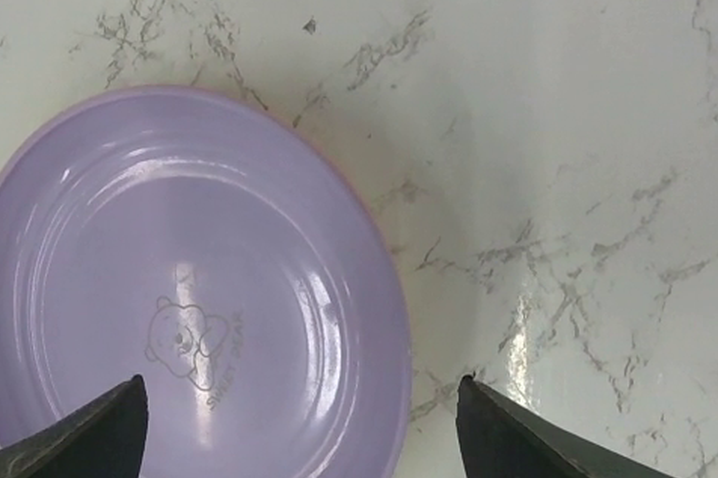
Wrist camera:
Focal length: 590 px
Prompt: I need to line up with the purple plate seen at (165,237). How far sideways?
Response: 2.4 in left

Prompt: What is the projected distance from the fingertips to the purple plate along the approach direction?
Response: Approx. 4.6 in

